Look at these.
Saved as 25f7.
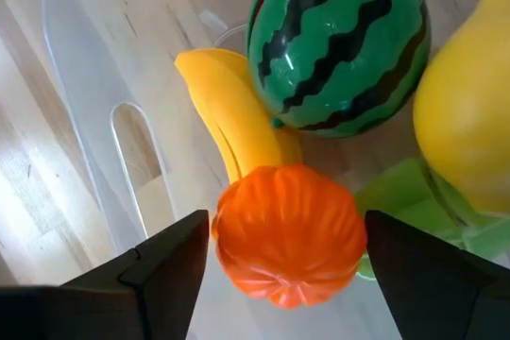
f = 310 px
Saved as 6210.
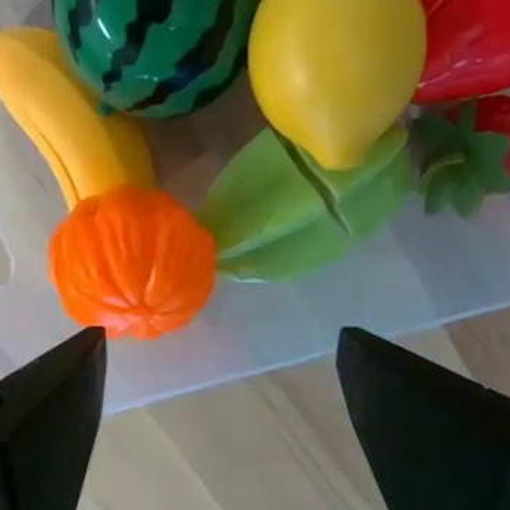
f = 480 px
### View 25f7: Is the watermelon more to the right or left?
right

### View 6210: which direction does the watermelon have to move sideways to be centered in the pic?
right

